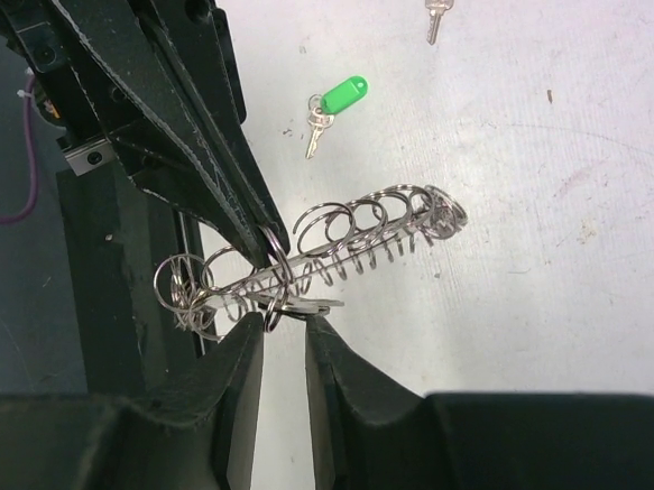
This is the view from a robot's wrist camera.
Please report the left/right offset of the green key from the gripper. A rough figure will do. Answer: right by 0.05 m
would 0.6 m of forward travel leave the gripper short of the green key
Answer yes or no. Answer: no
